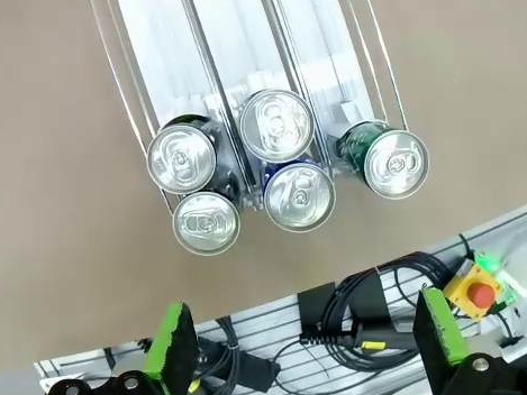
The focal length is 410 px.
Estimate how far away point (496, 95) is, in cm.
42.7
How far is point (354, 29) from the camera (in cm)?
39.6
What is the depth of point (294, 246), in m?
0.451
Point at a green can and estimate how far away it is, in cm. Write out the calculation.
Position in the image: (388, 156)
Endpoints: (362, 180), (410, 132)
Apparent size = √((410 − 362)² + (180 − 132)²) = 68 px
Actual size ≈ 5.1 cm
Depth = focal length × actual size / apparent size = 410 × 5.1 / 68 = 30.8 cm
